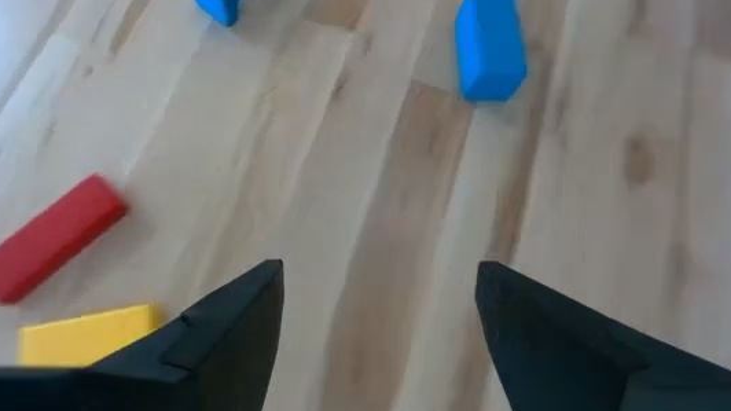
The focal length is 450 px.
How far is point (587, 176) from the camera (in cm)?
27.3
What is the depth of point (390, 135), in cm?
27.2
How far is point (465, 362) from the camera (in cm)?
23.6
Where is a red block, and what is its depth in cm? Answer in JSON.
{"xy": [10, 271], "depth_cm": 22.0}
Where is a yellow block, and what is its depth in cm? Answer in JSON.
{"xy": [65, 344], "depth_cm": 21.2}
